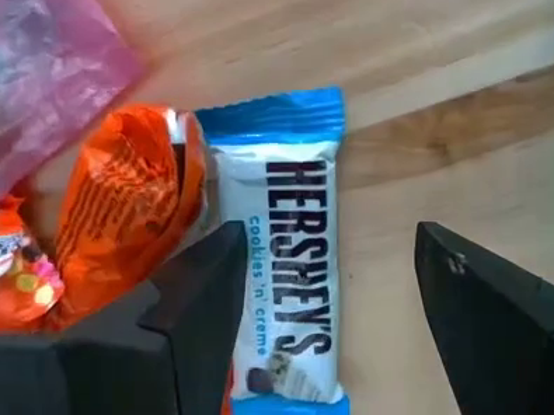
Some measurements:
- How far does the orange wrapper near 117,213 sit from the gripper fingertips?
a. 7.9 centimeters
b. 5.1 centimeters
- b
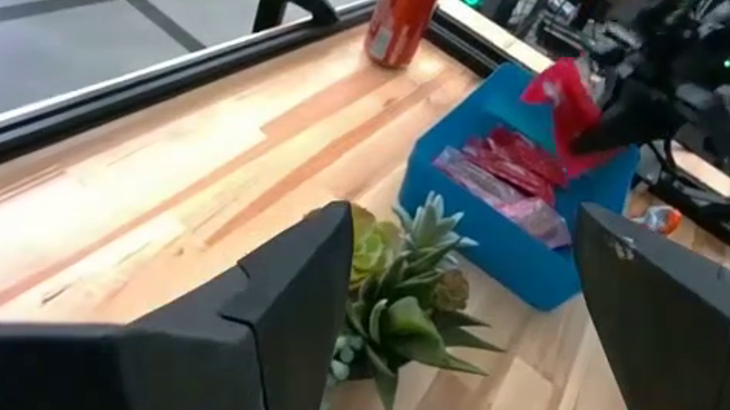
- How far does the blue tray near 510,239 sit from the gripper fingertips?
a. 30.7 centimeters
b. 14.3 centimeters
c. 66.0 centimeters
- a
